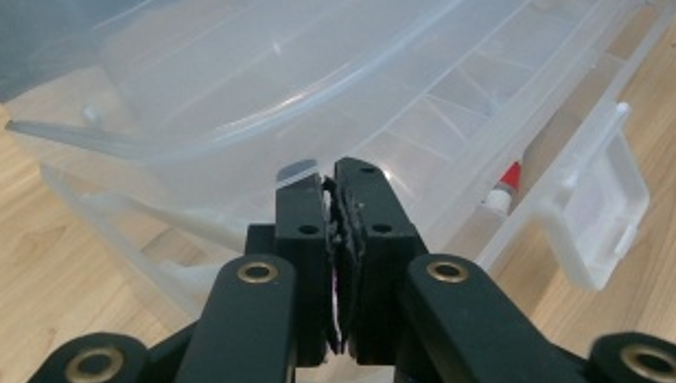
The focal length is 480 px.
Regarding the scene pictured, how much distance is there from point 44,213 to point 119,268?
80 millimetres

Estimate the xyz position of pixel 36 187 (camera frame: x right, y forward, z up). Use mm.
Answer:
(-220, 324, 3)

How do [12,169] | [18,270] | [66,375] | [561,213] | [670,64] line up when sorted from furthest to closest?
[670,64]
[12,169]
[18,270]
[561,213]
[66,375]

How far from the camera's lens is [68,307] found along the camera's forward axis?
26.0 cm

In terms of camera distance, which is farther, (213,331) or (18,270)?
(18,270)

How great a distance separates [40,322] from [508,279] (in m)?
0.267

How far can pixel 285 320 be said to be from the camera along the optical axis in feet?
0.215

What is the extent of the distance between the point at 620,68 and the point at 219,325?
9.58 inches

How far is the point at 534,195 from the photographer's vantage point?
0.193 meters

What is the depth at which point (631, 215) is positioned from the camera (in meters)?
0.238

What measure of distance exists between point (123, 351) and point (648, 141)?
386 mm

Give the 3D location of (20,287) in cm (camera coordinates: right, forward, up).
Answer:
(-19.2, 26.7, -5.8)

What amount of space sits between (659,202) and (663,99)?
0.377 ft

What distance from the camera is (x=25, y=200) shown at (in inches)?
12.41

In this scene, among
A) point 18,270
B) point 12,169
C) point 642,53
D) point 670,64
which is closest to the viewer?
point 642,53

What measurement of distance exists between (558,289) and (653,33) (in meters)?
0.139

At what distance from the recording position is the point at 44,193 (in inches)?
12.60

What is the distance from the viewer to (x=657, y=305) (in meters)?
0.265

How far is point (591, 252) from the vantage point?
224 mm

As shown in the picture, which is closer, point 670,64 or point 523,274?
point 523,274

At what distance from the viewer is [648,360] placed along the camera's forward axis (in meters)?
0.061

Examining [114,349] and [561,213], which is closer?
[114,349]

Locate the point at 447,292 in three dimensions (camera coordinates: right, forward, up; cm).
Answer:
(1.6, 7.2, -1.5)
